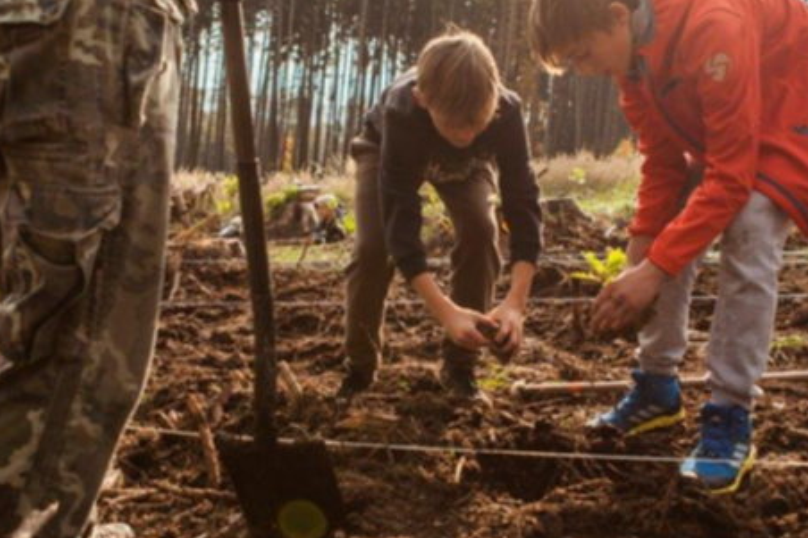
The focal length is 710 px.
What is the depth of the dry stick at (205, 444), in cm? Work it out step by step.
Edge pixels: (192, 393), (219, 486)
Physical size ≈ 30.6 cm
Apparent size = √((219 - 192)² + (486 - 393)²) = 97 px
Distance = focal length × physical size / apparent size = 710 × 30.6 / 97 = 224.0 cm
